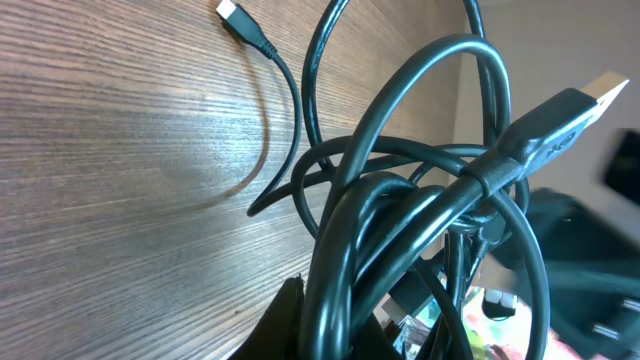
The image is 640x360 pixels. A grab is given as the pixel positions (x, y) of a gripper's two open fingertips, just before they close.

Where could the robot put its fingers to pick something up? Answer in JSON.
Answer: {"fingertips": [[231, 238], [272, 173]]}

